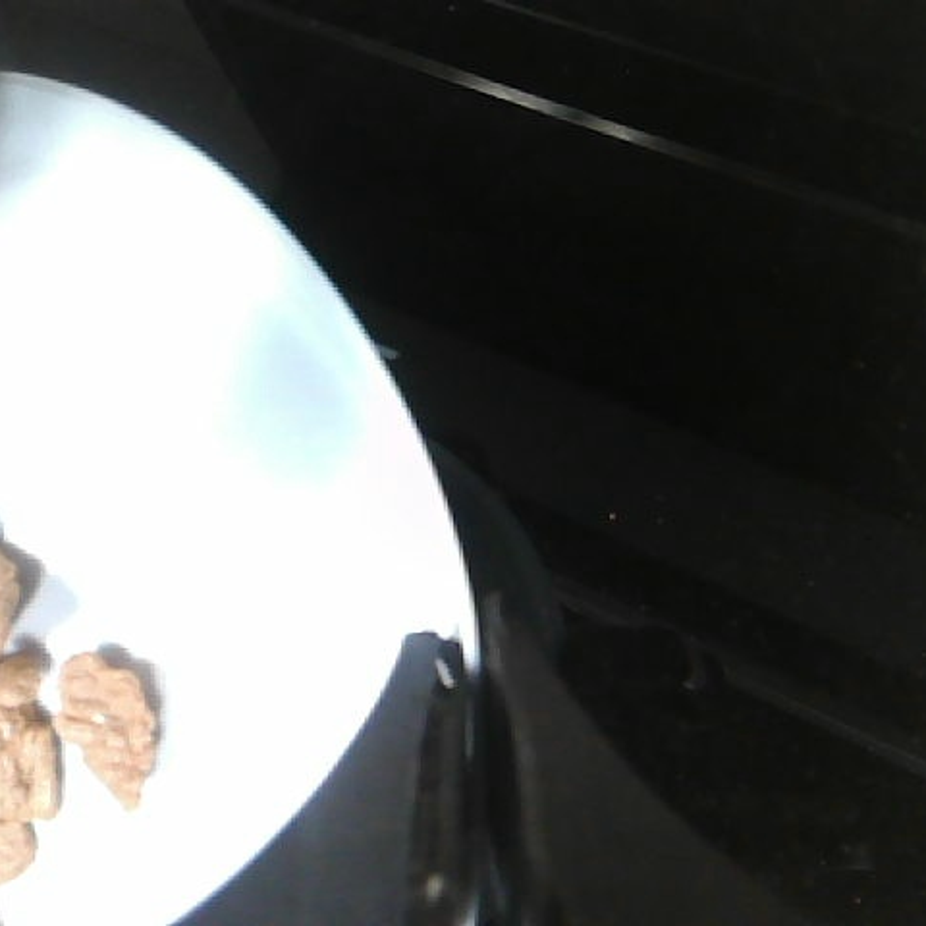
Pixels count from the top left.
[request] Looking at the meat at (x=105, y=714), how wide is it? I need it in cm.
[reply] 1.2 cm.
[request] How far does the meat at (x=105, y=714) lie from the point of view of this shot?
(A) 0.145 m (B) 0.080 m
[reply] A
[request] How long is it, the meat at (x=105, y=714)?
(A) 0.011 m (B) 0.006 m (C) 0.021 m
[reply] C
